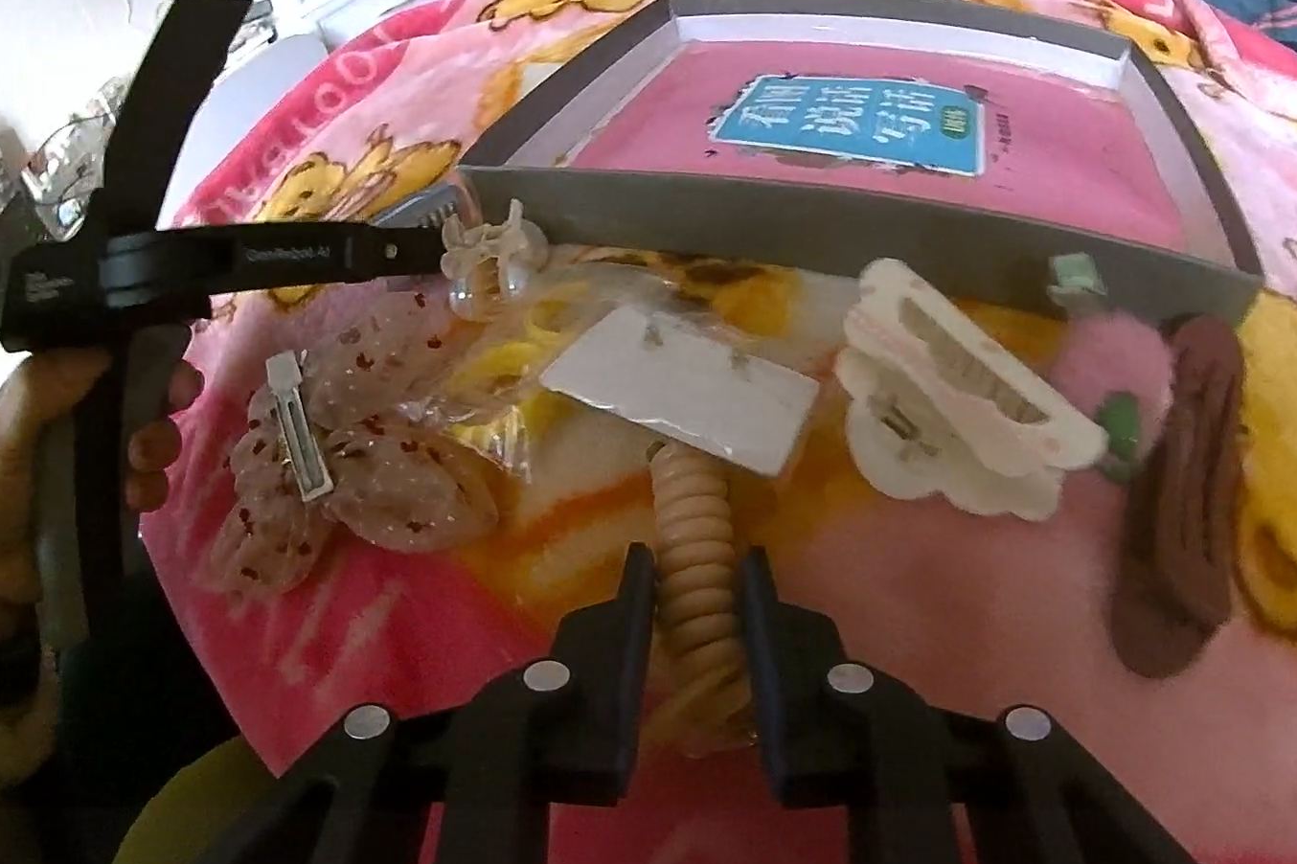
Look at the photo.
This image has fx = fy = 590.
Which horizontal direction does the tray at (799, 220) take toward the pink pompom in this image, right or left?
right

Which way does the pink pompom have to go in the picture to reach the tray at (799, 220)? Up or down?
up

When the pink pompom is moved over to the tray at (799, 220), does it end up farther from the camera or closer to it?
farther

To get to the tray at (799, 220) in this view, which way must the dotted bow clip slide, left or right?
right

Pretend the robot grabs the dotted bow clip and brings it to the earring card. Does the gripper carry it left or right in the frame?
right

